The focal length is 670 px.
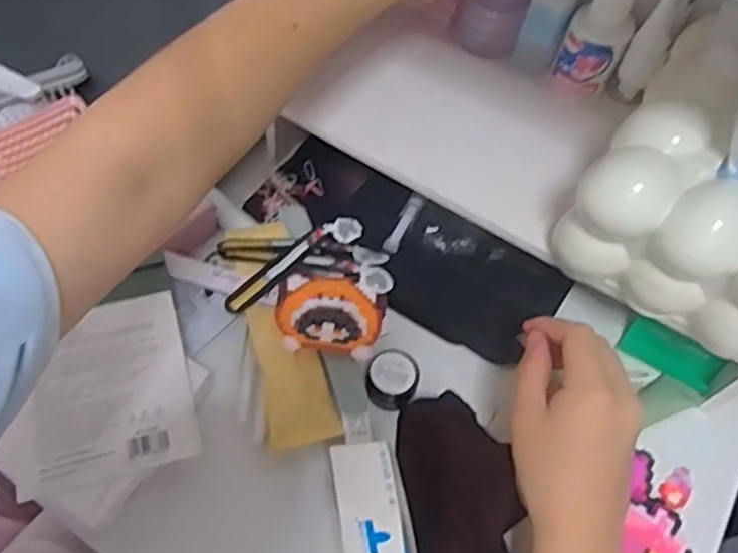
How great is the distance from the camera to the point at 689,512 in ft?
1.453

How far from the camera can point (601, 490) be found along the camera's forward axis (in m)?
0.350

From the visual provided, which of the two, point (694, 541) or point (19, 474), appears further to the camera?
point (694, 541)

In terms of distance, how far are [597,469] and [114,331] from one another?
0.990 ft

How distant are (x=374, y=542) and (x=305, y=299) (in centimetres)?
16.7

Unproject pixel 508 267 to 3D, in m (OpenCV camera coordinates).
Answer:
(0.101, -0.007, 0.509)

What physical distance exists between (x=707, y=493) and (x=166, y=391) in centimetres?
34.8

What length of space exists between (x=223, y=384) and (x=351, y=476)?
12.3 centimetres

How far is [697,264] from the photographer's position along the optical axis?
1.242ft

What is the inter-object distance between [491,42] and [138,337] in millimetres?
349

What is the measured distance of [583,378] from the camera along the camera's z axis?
0.365 meters

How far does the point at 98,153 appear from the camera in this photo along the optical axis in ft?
0.953

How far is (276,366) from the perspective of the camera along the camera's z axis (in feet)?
1.441

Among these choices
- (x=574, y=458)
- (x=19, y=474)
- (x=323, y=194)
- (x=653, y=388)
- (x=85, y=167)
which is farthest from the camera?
(x=323, y=194)

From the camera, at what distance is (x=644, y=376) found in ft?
1.614

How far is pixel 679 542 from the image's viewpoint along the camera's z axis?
0.431 meters

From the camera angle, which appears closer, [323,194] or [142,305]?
[142,305]

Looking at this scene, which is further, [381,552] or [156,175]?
[381,552]

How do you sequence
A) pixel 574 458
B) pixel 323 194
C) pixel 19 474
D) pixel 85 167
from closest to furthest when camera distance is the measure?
pixel 85 167 < pixel 574 458 < pixel 19 474 < pixel 323 194

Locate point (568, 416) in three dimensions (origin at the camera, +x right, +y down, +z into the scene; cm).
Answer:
(10.1, 7.2, 36.0)

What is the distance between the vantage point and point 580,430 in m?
0.356

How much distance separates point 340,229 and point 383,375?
0.119 meters

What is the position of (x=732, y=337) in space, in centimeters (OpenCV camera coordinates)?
(20.3, 3.4, 40.5)
